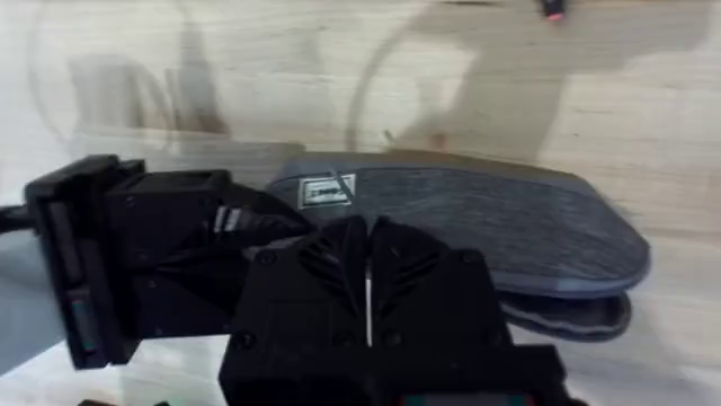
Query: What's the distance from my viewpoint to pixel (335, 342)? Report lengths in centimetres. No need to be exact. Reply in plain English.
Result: Along the camera's viewing axis, pixel (335, 342) is 11 centimetres out.
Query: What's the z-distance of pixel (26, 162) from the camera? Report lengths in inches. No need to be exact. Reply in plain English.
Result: The depth of pixel (26, 162) is 14 inches.
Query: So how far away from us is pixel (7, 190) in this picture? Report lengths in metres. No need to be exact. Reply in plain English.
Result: From the lens, pixel (7, 190) is about 0.37 metres away.
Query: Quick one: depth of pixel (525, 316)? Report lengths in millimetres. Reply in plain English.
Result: Looking through the camera, pixel (525, 316) is about 209 millimetres away.
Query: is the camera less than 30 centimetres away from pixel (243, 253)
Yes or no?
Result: Yes.
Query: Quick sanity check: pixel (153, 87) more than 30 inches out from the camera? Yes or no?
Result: No.
